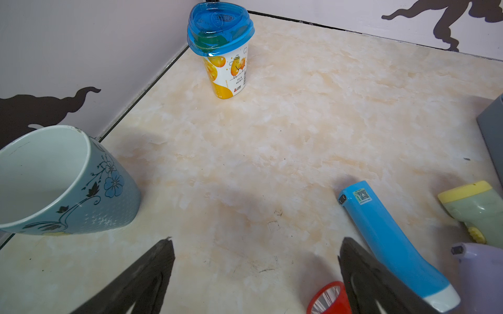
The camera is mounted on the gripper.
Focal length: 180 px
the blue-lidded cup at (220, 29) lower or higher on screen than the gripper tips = higher
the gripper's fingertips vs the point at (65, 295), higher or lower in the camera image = higher
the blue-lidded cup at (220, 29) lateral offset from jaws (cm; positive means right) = -4
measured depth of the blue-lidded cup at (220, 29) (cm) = 23
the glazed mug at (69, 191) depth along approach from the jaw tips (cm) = 4
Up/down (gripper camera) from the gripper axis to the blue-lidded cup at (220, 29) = up
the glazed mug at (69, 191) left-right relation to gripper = left
